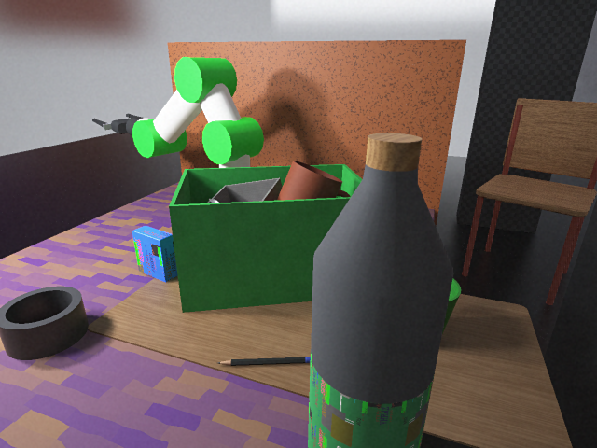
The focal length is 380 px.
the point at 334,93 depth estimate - 0.986 meters
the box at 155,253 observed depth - 0.637 meters
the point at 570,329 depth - 0.930 meters
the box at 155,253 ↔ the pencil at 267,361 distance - 0.288 meters
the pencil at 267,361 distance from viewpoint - 0.471 meters
